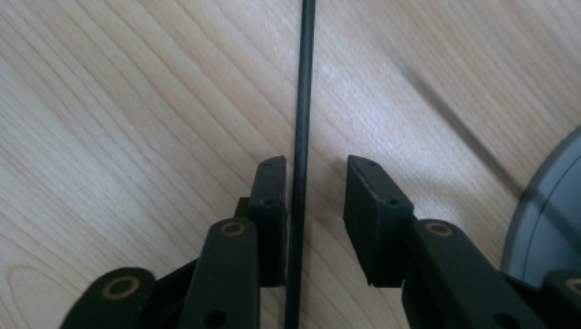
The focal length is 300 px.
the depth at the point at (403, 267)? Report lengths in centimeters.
7.4 centimeters.

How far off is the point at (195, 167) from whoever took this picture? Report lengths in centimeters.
11.6 centimeters.

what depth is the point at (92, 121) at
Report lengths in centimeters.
11.7 centimeters.

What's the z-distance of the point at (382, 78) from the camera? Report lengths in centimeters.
11.4 centimeters.

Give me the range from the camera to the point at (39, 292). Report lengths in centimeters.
12.0 centimeters.

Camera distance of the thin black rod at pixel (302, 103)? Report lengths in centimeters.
11.3 centimeters.

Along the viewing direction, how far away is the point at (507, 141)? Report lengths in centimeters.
11.3 centimeters.

